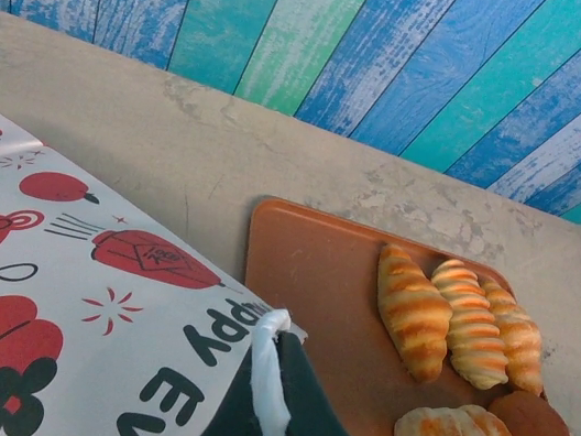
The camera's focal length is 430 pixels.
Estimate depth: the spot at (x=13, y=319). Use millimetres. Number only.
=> 202
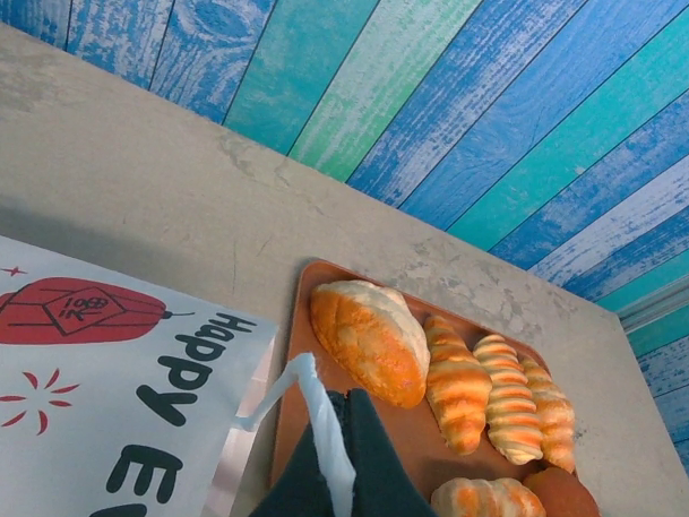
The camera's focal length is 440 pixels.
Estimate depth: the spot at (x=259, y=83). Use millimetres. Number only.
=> 539
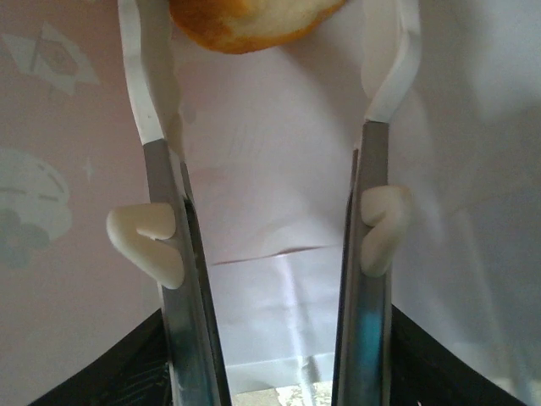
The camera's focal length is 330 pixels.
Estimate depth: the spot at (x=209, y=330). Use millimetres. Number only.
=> 75
